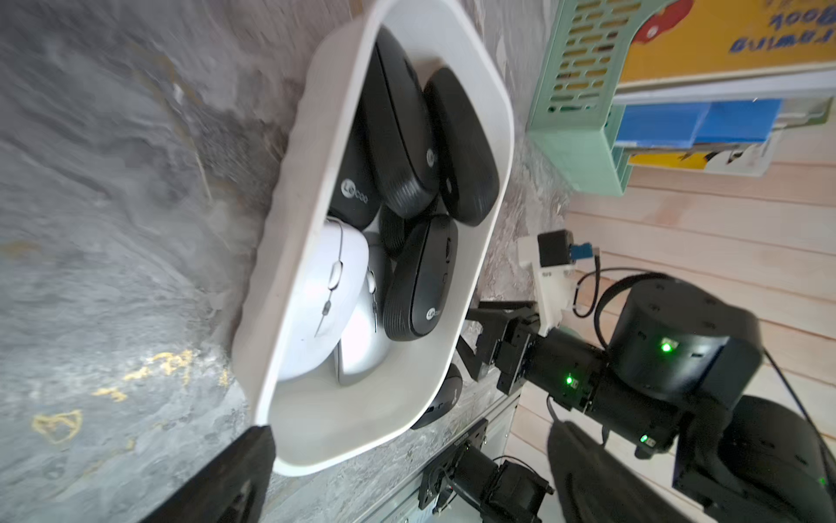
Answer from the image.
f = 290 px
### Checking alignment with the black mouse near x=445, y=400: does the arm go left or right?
right

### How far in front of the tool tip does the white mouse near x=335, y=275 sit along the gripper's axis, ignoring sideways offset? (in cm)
7.7

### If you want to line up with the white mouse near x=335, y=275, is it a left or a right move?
left

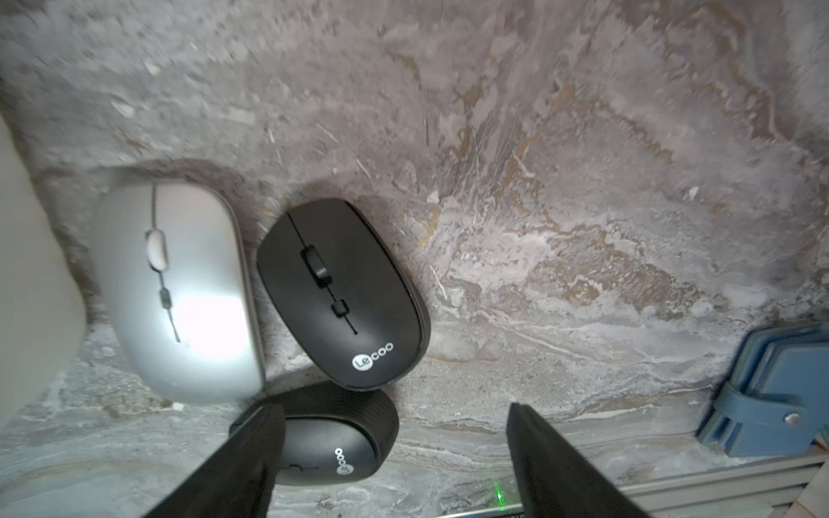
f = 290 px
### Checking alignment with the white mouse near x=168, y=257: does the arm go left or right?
left

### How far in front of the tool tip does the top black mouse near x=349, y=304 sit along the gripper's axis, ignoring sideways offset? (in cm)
4.1

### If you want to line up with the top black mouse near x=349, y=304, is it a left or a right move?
left

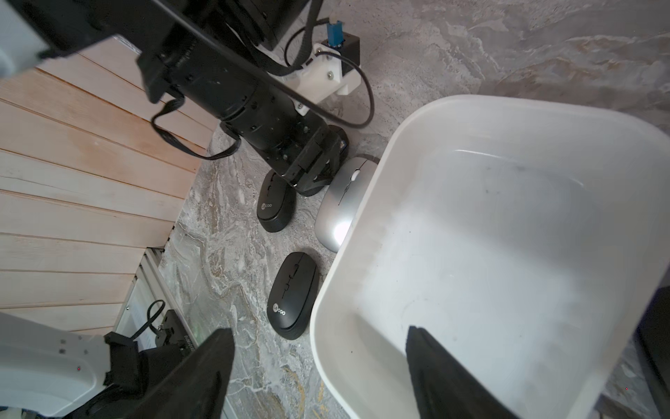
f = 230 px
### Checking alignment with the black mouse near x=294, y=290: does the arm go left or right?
left

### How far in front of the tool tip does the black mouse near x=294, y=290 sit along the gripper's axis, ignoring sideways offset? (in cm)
14.4

